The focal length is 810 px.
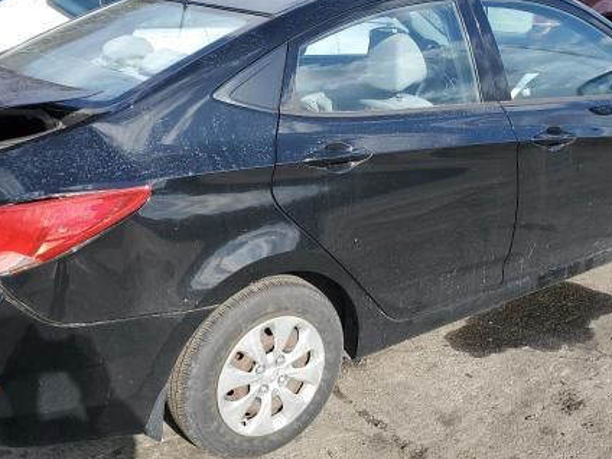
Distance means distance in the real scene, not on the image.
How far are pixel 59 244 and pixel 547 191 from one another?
80.6 inches

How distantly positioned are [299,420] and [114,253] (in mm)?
1026

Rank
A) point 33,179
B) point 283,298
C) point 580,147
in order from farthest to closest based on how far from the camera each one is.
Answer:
1. point 580,147
2. point 283,298
3. point 33,179

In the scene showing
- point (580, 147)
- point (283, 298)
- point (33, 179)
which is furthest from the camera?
point (580, 147)

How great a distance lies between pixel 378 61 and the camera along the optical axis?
120 inches

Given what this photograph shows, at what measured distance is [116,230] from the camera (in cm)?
232

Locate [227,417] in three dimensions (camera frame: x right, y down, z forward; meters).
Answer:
(-0.27, 0.64, 2.75)

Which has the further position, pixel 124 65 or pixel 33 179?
pixel 124 65

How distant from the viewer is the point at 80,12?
18.3 feet

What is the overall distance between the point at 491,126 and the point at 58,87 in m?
1.62

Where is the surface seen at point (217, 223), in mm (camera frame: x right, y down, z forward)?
(-272, -20, 2490)

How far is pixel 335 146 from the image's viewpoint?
8.96 ft

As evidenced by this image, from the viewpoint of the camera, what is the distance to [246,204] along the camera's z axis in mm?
2545

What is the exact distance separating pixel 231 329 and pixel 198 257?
292mm

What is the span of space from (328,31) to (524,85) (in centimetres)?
100

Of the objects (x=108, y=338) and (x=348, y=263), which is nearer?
(x=108, y=338)

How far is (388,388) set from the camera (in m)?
3.37

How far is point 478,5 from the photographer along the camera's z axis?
3234 millimetres

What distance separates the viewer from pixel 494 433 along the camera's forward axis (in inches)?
121

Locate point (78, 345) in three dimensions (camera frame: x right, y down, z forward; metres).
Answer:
(-0.66, 0.34, 2.36)

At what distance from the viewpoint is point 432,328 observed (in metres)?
3.27

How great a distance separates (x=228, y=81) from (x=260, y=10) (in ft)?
1.53

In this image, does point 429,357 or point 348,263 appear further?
point 429,357
